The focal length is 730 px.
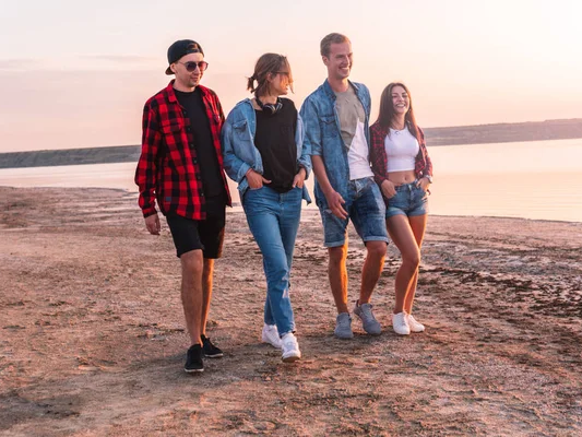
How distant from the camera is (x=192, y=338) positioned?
4642 millimetres

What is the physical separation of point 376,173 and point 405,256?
25.1 inches

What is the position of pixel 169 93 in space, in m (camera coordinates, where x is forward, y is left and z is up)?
(4.54, 0.75, 0.77)

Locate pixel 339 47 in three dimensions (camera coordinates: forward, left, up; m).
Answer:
(4.94, -0.32, 1.15)

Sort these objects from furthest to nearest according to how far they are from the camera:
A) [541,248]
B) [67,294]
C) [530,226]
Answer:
[530,226]
[541,248]
[67,294]

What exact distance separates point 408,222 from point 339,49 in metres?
1.36

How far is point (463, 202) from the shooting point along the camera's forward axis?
732 inches

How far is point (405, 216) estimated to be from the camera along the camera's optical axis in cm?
529

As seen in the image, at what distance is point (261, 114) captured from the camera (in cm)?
465

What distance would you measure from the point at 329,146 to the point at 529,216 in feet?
33.9

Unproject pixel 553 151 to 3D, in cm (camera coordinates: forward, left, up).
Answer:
(5893, -2113, 542)

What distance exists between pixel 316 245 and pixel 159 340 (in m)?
5.70

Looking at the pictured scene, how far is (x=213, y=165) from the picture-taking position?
4668mm

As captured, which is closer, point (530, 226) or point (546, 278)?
point (546, 278)

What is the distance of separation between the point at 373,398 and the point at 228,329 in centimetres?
210

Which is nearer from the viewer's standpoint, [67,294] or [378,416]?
[378,416]

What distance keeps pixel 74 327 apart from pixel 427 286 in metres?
3.55

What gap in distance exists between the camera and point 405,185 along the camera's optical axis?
528 centimetres

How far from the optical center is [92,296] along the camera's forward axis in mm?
7404

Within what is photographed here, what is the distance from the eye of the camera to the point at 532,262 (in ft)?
28.5

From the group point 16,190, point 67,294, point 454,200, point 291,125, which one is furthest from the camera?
point 16,190

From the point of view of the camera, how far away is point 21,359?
5133 millimetres

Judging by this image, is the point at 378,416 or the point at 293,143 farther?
the point at 293,143
